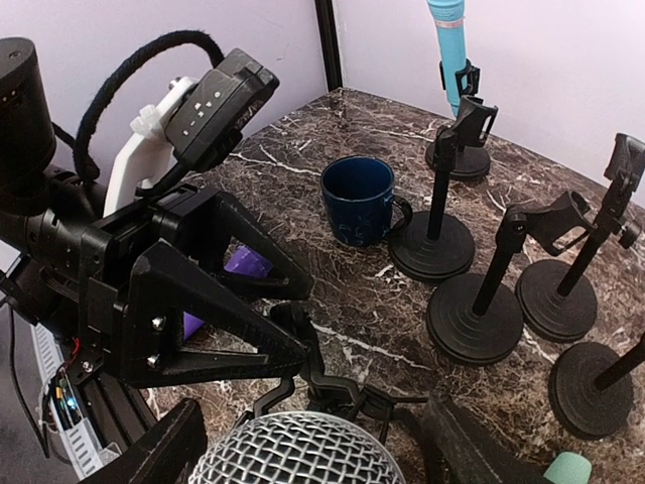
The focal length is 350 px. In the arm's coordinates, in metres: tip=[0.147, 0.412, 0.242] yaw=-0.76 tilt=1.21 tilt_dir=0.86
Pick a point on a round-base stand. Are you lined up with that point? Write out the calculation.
Round-base stand: pixel (558, 318)
Where the gripper would land, going straight down: (346, 478)
Gap right in the picture ≈ 0.244 m
Gap up in the picture ≈ 0.126 m
Picture right, in the arm's axes = (cos(yaw), sin(yaw)) = (cos(-0.76), sin(-0.76)) = (0.725, -0.689)
Picture up, in the arm's axes = (-sin(yaw), cos(yaw)) = (0.689, 0.725)
Move = gap right × picture right + gap up × picture up = 0.244 × (0.725, -0.689) + 0.126 × (0.689, 0.725) = (0.264, -0.077) m
Target = tip + move = (0.147, 0.412) + (0.264, -0.077) = (0.411, 0.335) m
Distance to move = √(0.264² + (-0.077)²) = 0.275 m
Lined up (within 0.02 m)? 0.275 ≥ 0.02, so no
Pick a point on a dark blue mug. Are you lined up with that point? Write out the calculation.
Dark blue mug: pixel (357, 184)
Where the gripper would land, going straight down: (346, 478)
Gap right in the picture ≈ 0.035 m
Gap up in the picture ≈ 0.339 m
Picture right, in the arm's axes = (cos(yaw), sin(yaw)) = (cos(-0.76), sin(-0.76)) = (0.725, -0.689)
Picture up, in the arm's axes = (-sin(yaw), cos(yaw)) = (0.689, 0.725)
Move = gap right × picture right + gap up × picture up = 0.035 × (0.725, -0.689) + 0.339 × (0.689, 0.725) = (0.259, 0.222) m
Target = tip + move = (0.147, 0.412) + (0.259, 0.222) = (0.406, 0.634) m
Distance to move = √(0.259² + 0.222²) = 0.341 m
Lined up (within 0.02 m)? 0.341 ≥ 0.02, so no
